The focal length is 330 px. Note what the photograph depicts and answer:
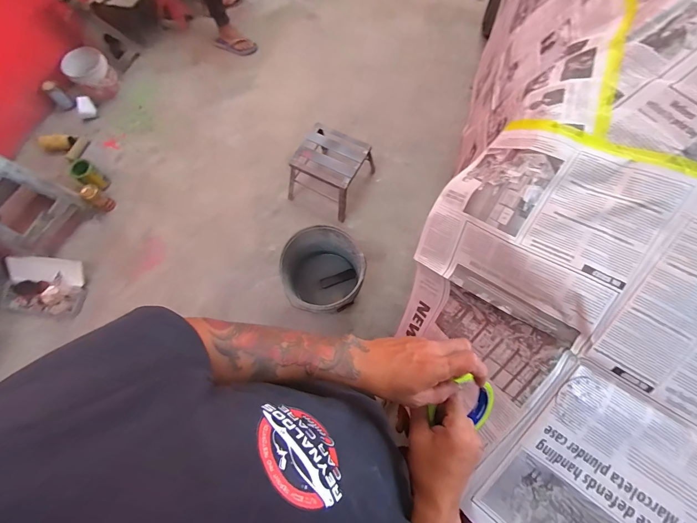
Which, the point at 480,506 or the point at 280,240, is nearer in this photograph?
the point at 480,506

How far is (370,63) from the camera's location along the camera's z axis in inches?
74.78

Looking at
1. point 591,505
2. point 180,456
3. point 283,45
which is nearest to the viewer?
point 180,456

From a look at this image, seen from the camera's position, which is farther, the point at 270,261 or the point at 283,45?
the point at 283,45

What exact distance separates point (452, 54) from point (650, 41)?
1.778 metres

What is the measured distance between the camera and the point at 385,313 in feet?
4.755

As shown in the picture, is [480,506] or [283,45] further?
[283,45]

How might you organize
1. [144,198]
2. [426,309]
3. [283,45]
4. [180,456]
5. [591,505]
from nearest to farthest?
[180,456]
[591,505]
[426,309]
[144,198]
[283,45]

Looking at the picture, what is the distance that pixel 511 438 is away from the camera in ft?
1.565

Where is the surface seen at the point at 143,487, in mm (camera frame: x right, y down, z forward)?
(-104, 115, 167)

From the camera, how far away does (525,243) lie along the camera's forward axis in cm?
49.2

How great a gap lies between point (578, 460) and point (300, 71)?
199.1 centimetres

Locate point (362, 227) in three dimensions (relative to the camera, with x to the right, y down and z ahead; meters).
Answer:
(0.063, -0.159, 1.532)

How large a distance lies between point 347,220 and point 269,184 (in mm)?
459

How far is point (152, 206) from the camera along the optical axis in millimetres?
1516

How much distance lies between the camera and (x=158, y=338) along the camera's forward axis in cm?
28.1

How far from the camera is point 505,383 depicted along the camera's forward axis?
1.654 feet

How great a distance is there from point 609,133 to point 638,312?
24.8 cm

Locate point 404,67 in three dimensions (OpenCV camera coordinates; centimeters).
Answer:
(32.8, -113.0, 191.5)

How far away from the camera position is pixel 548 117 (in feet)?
1.627

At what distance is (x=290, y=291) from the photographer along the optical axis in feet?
3.929

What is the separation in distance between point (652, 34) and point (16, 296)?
1952 millimetres

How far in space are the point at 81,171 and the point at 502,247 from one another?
175.1cm
